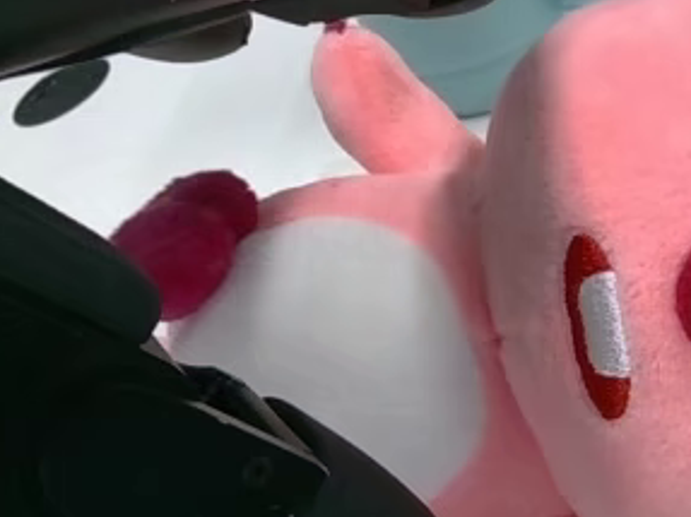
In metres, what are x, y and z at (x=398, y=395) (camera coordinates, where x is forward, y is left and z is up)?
(0.162, -0.009, -0.023)

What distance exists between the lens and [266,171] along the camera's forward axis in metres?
0.36

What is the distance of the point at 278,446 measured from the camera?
9.7 centimetres

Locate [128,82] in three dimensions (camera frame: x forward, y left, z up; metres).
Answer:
(0.469, 0.108, 0.087)

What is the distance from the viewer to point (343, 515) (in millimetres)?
101

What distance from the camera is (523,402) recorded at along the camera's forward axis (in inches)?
6.20

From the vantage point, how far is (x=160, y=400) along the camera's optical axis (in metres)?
0.09

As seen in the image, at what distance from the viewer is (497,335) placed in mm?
161

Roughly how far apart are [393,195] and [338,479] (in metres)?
0.08

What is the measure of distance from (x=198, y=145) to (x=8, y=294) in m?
0.32

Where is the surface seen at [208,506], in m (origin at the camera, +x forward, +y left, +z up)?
(0.093, 0.013, -0.024)

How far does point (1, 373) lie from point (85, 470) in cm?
1.2

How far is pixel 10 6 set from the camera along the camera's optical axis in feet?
0.23

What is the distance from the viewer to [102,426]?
8.9 cm

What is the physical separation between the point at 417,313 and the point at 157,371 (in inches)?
2.96

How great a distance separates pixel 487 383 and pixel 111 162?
289 mm

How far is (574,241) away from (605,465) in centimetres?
3.3

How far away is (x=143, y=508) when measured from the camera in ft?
0.30
